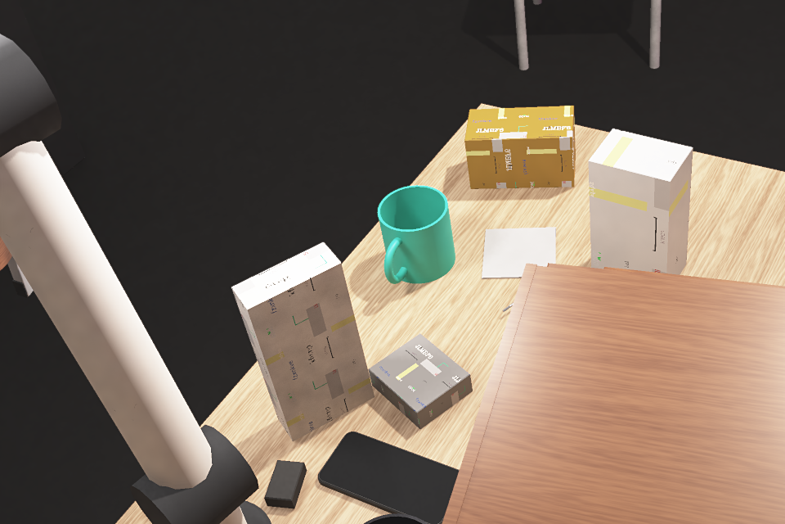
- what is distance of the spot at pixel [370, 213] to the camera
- 274.7 cm
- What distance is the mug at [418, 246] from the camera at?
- 121.7 cm
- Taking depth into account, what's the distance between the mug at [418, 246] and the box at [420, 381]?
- 18.1 cm
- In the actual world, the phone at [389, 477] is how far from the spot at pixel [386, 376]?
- 11.8 cm
